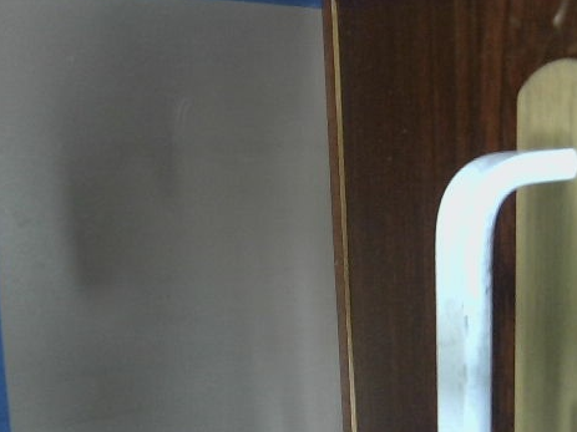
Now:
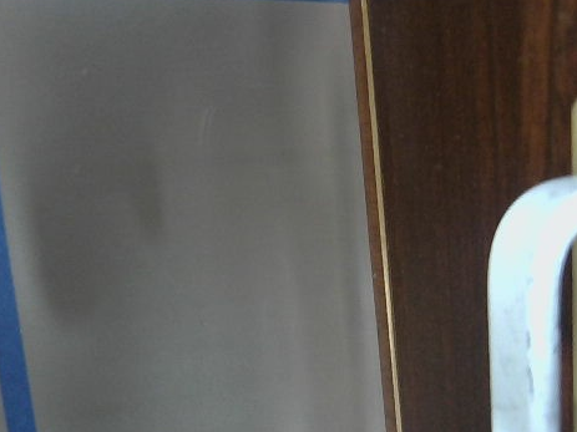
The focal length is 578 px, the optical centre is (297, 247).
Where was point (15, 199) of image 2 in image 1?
[1, 171]
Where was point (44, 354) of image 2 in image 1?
[19, 316]
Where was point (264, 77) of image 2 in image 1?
[238, 73]
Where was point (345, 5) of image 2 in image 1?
[318, 10]
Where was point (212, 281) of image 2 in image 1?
[181, 259]
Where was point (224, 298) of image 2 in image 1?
[192, 275]
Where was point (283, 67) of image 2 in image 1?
[256, 65]
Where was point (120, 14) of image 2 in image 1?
[107, 8]
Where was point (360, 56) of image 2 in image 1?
[329, 59]
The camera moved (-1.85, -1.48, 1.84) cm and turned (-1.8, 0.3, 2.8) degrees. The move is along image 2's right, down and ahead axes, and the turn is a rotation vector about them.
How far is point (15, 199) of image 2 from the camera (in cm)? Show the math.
In image 1: (1, 171)
Lens distortion: small
Without the rotation = (1, 171) rotated by (1.8, -0.3, -2.8) degrees = (-8, 167)
Parallax in y = 167 - 199 = -32 px
Pixels from centre = 167 - 247 = -80 px
Depth = (focal length * move down - pixels from centre * move ahead) / parallax = (578 * (-1.48) - (-80) * 1.84) / (-32) = (-855.44 - (-147.2)) / (-32) = -708.24 / (-32) = 22.1 cm
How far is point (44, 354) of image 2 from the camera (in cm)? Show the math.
In image 1: (19, 316)
Lens distortion: small
Without the rotation = (19, 316) rotated by (1.8, -0.3, -2.8) degrees = (20, 311)
Parallax in y = 311 - 354 = -43 px
Pixels from centre = 311 - 247 = 64 px
Depth = (focal length * move down - pixels from centre * move ahead) / parallax = (578 * (-1.48) - 64 * 1.84) / (-43) = (-855.44 - 117.76) / (-43) = -973.2 / (-43) = 22.6 cm
